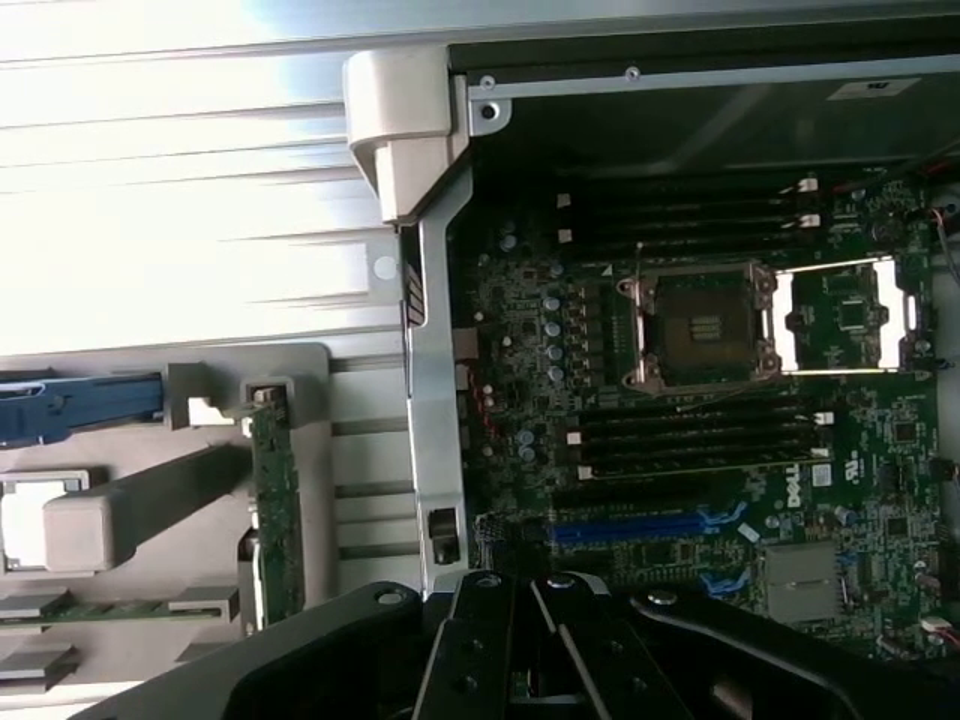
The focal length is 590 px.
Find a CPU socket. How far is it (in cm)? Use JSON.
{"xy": [705, 315], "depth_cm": 35.2}
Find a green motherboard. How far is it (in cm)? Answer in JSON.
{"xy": [695, 359], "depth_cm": 35.2}
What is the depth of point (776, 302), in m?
0.34
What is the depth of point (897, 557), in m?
0.36
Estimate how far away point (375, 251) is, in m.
0.22
